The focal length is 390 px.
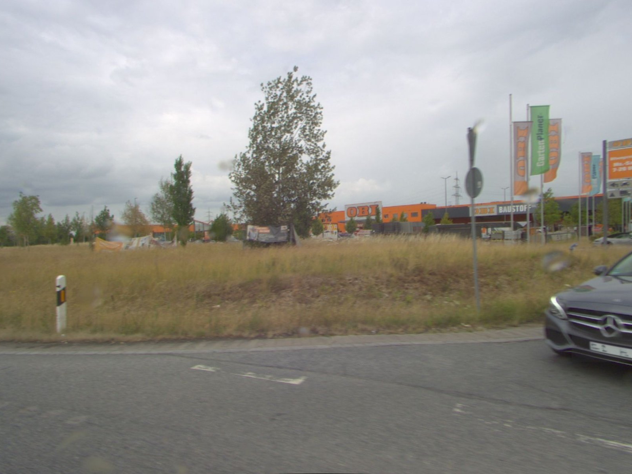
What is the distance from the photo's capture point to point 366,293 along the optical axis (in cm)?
992

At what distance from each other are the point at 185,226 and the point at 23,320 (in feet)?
69.4

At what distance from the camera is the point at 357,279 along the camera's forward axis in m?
10.6

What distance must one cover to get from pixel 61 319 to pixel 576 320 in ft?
24.8

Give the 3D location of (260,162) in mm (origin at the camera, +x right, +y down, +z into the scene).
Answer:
(-3337, -4286, 23417)

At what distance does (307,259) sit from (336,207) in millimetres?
13363

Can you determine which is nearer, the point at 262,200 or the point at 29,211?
the point at 262,200

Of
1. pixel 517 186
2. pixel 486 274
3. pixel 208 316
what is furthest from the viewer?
pixel 517 186

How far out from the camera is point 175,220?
111 ft

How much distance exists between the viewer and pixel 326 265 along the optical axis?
1165cm

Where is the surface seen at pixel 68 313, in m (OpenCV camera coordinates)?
(-4.75, 1.41, 7.49)

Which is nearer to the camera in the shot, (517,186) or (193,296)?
(193,296)

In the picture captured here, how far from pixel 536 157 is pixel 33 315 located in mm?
27831

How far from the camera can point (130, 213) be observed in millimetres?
51812

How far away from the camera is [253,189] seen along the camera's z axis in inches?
943

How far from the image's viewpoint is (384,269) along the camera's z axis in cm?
1146

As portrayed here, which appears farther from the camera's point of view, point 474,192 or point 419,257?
point 419,257

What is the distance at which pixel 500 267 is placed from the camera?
13.5 meters

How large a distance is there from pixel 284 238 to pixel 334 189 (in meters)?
4.90

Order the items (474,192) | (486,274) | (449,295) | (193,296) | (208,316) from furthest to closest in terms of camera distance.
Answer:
(486,274)
(449,295)
(193,296)
(208,316)
(474,192)

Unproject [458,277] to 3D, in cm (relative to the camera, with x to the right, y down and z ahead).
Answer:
(435, 118, 1179)

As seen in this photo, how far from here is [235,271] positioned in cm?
1132

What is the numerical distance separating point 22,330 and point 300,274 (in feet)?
19.7
